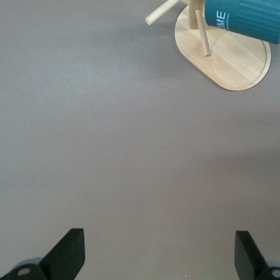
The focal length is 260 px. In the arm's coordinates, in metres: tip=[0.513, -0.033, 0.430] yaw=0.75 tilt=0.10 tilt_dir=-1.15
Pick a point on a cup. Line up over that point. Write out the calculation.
Cup: pixel (250, 14)
Spot straight below the gripper: (177, 141)
Offset right in the image ≈ 0.092 m
Offset up in the image ≈ 0.188 m
Image right, in the arm's axes = (cos(yaw), sin(yaw)) = (cos(0.75), sin(0.75)) = (0.732, 0.682)
Image up, in the arm's axes = (-sin(yaw), cos(yaw)) = (-0.682, 0.732)
Move = offset right × image right + offset up × image up = 0.092 × (0.732, 0.682) + 0.188 × (-0.682, 0.732) = (-0.061, 0.200) m
Goal = tip + move = (0.513, -0.033) + (-0.061, 0.200) = (0.452, 0.167) m
Distance to move = √((-0.061)² + 0.200²) = 0.209 m
Lined up already (within 0.02 m)? 0.209 ≥ 0.02, so no
